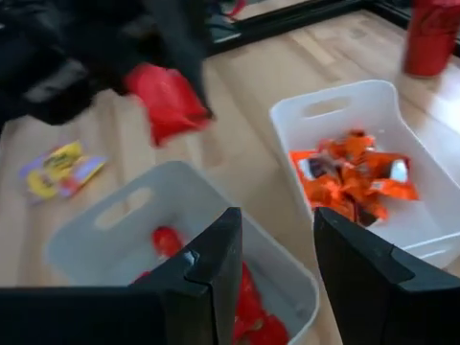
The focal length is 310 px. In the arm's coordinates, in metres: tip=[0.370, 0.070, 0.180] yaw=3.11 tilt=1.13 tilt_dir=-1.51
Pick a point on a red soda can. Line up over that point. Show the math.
Red soda can: at (437, 15)
Where the gripper would land: (304, 324)
Error right in the image ≈ 0.205 m
Error up in the image ≈ 0.356 m
Image right, in the arm's axes = (cos(yaw), sin(yaw)) = (cos(3.11), sin(3.11)) = (-1.000, 0.032)
Image up, in the arm's axes = (-sin(yaw), cos(yaw)) = (-0.032, -1.000)
Move = error right × image right + error up × image up = 0.205 × (-1.000, 0.032) + 0.356 × (-0.032, -1.000) = (-0.216, -0.349) m
New position = tip + move = (0.370, 0.070) + (-0.216, -0.349) = (0.154, -0.279) m
Length of the move = √((-0.216)² + (-0.349)²) = 0.410 m
Lined up already (within 0.02 m)? 0.410 ≥ 0.02, so no
